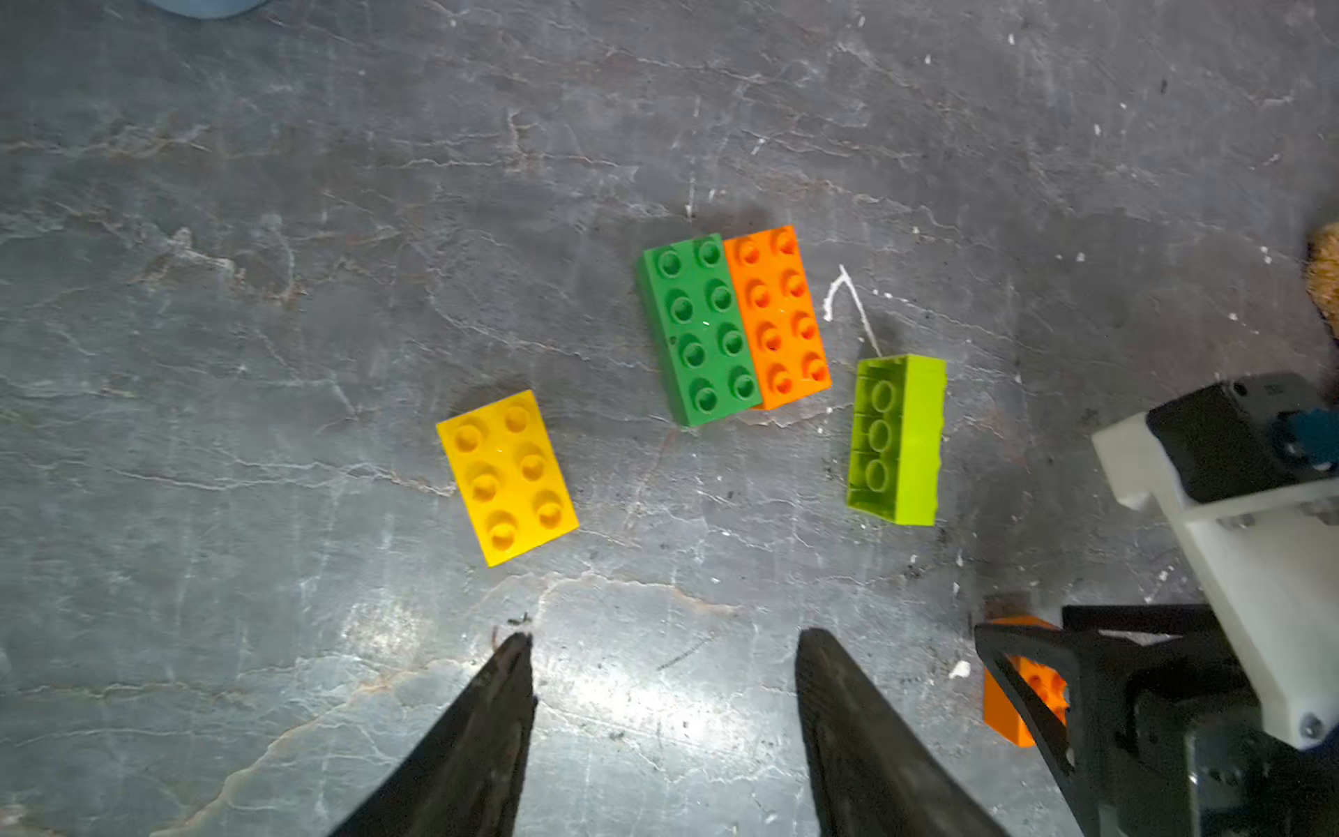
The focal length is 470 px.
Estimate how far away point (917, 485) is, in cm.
18.9
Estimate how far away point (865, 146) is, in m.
0.219
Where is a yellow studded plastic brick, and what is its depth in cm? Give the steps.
Pixel: (508, 478)
Edge pixels: (483, 407), (536, 547)
Size in the image = √((536 − 483)² + (547 − 407)²) = 150 px
Real size ≈ 4.8 cm
Distance = focal length × real size / size in the image = 470 × 4.8 / 150 = 15.0 cm
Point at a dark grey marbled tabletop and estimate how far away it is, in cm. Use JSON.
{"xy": [289, 289], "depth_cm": 15.7}
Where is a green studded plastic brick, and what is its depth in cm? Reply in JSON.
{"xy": [699, 330], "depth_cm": 17.6}
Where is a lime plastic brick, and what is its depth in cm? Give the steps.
Pixel: (899, 439)
Edge pixels: (890, 521), (902, 357)
Size in the image = √((902 − 890)² + (521 − 357)²) = 164 px
Real size ≈ 6.4 cm
Distance = focal length × real size / size in the image = 470 × 6.4 / 164 = 18.3 cm
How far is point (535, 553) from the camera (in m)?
0.179
